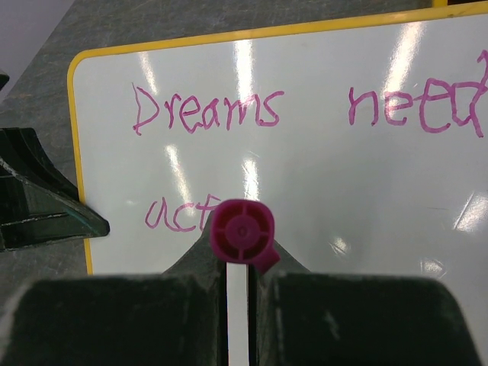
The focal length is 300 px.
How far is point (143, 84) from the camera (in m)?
0.22
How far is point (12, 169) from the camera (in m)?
0.23
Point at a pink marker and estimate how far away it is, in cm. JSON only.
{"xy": [242, 223], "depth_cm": 6.4}
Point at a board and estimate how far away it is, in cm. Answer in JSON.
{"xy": [353, 129], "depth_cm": 17.8}
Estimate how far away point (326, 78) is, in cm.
17.8
